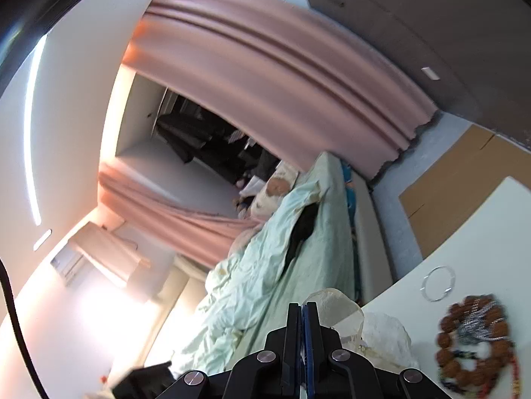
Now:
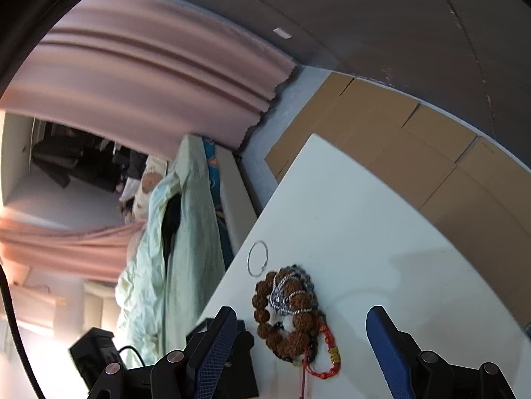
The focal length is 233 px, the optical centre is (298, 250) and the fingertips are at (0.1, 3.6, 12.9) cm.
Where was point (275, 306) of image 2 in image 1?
[468, 331]
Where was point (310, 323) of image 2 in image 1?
[504, 351]
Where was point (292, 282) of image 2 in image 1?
[498, 309]
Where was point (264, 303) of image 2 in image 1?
[450, 328]
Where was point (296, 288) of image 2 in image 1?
[500, 315]
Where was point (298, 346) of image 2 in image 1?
[485, 375]
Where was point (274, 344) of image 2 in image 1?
[454, 371]
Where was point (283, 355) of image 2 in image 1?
[462, 384]
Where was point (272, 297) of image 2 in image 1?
[467, 322]
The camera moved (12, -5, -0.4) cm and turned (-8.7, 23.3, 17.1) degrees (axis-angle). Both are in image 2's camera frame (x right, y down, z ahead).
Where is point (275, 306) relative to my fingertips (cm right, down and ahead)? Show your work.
Same point in image 1: (468, 331)
Lens distortion: too large to triangulate
Depth by eye: about 23.3 cm
Right of the camera = (x - centre x) * depth / focal length = (275 - 298) * 23.3 / 233 = -2.3 cm
Down from the camera = (y - centre y) * depth / focal length = (306 - 250) * 23.3 / 233 = 5.6 cm
From the fingertips = (right, down, depth) - fingertips = (-2.3, 5.6, 23.3) - (0.1, 3.6, 12.9) = (-2.4, 2.0, 10.4) cm
Between the fingers? no
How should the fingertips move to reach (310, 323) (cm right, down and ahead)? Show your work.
Same point in image 1: (504, 351)
Lens distortion: too large to triangulate
Depth by eye: about 20.5 cm
Right of the camera: about 1.1 cm
Down from the camera: about 6.6 cm
From the fingertips = (right, down, depth) - fingertips = (1.1, 6.6, 20.5) - (0.1, 3.6, 12.9) = (1.0, 3.0, 7.6) cm
Between the fingers? no
